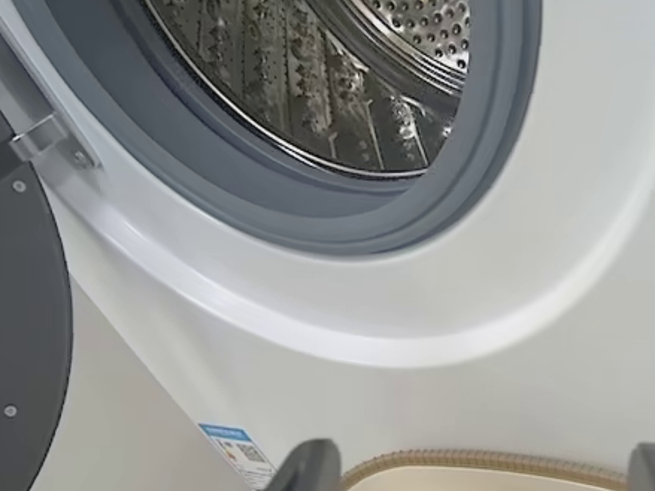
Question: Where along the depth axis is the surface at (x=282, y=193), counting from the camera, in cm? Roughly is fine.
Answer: 53cm

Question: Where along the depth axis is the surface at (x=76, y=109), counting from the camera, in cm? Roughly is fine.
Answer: 56cm

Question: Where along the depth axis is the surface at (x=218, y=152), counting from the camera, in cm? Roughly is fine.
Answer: 55cm

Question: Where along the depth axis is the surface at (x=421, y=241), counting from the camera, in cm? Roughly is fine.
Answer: 45cm

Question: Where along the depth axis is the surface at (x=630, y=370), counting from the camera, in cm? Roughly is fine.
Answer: 39cm

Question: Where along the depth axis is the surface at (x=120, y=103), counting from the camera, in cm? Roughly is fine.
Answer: 53cm

